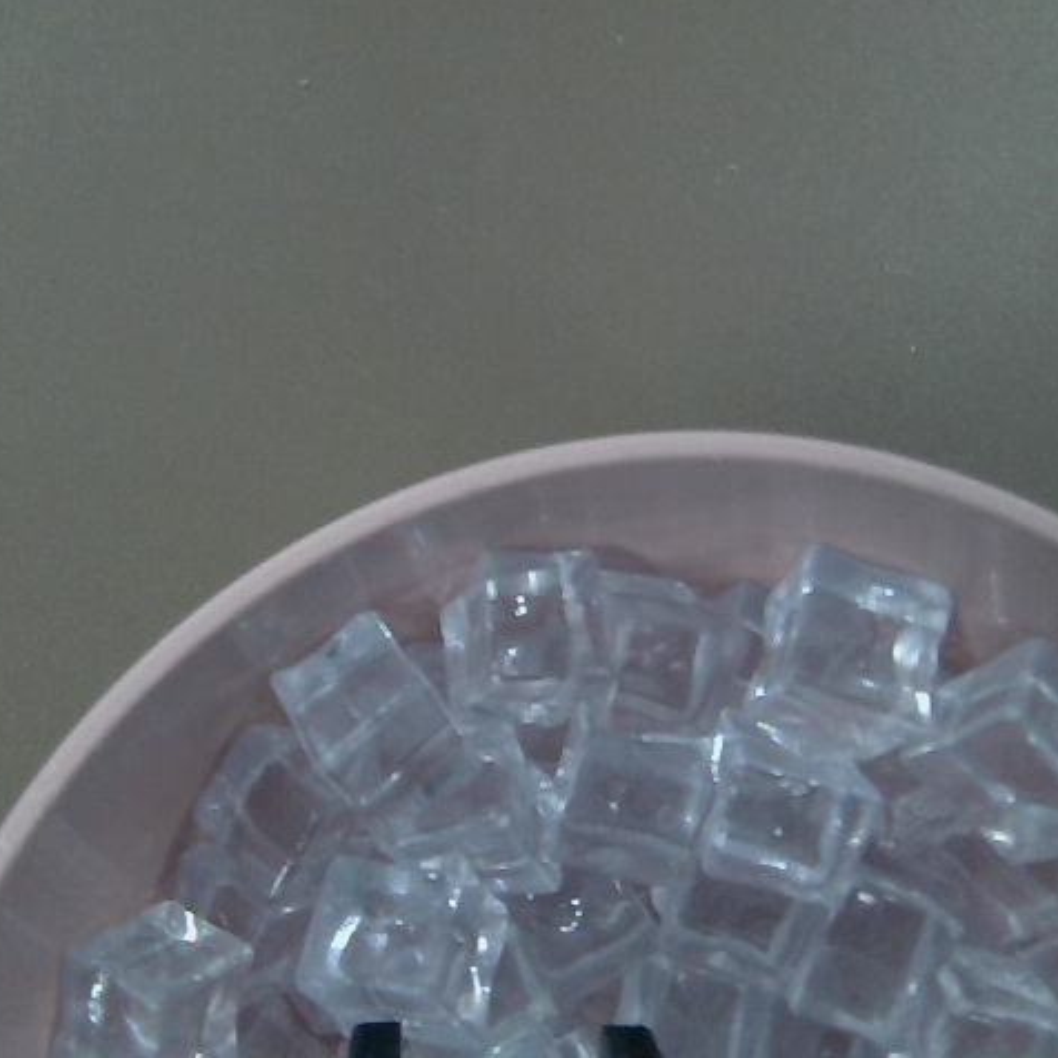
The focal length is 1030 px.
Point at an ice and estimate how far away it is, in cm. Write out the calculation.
Location: (150, 985)
Opposite edges: (63, 980), (241, 980)
Apparent span = 241 − 63 = 178 px
Actual span ≈ 2.6 cm
Distance = focal length × actual span ÷ apparent span = 1030 × 2.6 ÷ 178 = 15.0 cm
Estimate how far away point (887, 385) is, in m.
0.236
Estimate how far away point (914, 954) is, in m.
0.167
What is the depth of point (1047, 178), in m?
0.245
